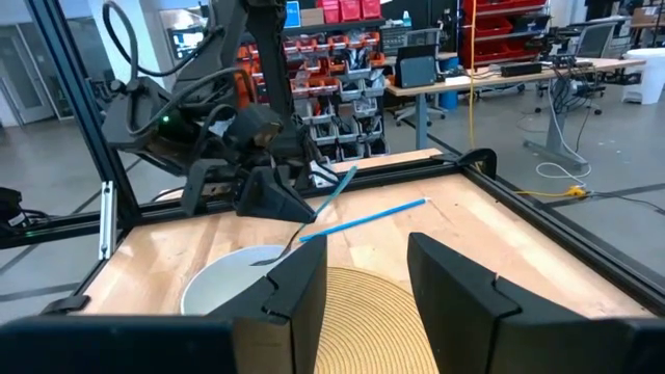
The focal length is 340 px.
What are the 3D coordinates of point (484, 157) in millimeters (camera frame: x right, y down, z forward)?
(339, -69, 752)

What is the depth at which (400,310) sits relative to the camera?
1.348ft

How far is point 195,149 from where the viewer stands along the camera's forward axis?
1.229ft

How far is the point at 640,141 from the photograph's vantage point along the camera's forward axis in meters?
2.872

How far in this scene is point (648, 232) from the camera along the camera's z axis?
178.9 cm

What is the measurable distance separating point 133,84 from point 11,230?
0.578 m

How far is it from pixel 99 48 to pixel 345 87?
14.968 ft

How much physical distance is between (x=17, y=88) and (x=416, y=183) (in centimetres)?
657.0

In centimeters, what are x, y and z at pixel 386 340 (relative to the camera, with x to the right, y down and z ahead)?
(5.8, 17.0, 37.3)

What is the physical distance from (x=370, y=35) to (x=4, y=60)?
18.595 feet

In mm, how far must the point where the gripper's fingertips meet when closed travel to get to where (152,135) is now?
298

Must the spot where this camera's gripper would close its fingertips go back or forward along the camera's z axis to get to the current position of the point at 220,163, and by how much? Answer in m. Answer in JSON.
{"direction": "forward", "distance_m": 0.211}

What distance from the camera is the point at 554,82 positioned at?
8.437 ft

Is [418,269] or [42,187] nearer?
[418,269]

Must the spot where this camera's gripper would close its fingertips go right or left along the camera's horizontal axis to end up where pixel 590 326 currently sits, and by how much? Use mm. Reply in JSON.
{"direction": "right", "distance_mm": 20}

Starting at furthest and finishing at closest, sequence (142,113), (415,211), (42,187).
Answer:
(42,187) → (415,211) → (142,113)

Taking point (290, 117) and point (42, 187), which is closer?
point (290, 117)

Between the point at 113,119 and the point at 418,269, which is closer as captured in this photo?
the point at 418,269

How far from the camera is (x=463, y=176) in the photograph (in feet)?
2.418

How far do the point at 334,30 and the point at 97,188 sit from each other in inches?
102.84

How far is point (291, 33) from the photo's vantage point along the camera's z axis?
2072mm

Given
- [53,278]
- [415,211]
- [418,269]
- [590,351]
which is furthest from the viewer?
[53,278]

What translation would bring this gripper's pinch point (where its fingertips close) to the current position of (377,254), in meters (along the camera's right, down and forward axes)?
(0.057, 0.085, 0.413)

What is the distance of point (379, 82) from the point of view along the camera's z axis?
2.187 metres

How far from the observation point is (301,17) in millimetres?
2017

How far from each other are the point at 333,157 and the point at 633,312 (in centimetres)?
205.5

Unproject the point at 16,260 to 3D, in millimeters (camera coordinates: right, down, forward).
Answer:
(-2091, 476, 2175)
